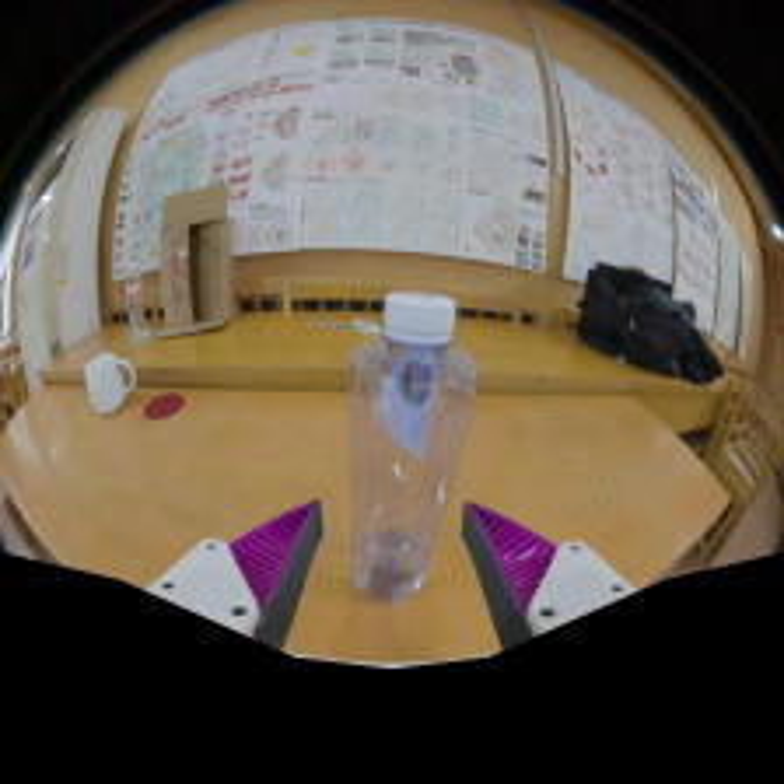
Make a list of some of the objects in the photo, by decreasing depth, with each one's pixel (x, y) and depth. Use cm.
1. cardboard box: [197, 257]; 68.2 cm
2. red round coaster: [162, 407]; 43.3 cm
3. clear plastic bottle: [411, 390]; 12.6 cm

